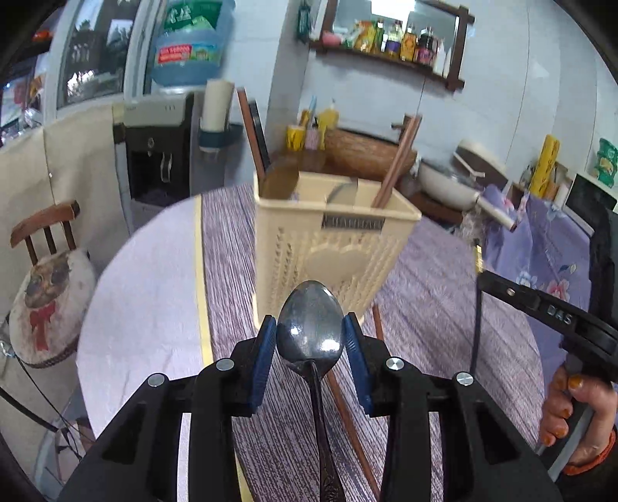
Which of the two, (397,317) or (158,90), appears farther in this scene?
(158,90)

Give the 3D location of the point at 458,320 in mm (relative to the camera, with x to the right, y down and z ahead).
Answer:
(232, 95, 309)

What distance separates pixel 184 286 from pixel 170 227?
151mm

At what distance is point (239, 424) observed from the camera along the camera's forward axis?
6.37 inches

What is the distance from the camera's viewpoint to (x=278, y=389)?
19.8cm

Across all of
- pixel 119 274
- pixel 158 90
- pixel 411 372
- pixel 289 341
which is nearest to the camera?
pixel 411 372

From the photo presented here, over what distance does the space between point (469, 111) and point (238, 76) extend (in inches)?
43.12

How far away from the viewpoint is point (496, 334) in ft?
0.957

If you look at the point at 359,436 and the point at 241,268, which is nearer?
the point at 359,436

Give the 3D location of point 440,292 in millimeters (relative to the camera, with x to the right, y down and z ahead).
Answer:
(222, 57, 357)

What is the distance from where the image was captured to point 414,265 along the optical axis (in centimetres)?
40.7

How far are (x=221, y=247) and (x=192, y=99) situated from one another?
53.2 cm

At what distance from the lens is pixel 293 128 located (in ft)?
3.141

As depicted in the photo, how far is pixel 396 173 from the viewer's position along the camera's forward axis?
0.739 ft

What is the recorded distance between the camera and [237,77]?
0.662m

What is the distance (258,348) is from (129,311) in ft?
0.777

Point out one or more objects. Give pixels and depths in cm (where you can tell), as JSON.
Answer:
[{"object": "wooden chair", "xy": [50, 278]}, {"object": "brown chopstick", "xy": [348, 417], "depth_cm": 18.4}, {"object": "cream perforated utensil holder", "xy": [332, 247], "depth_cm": 18.8}, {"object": "metal spoon", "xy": [310, 328], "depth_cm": 11.7}, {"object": "water dispenser", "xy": [158, 155]}]

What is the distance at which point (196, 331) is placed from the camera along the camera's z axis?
228 mm
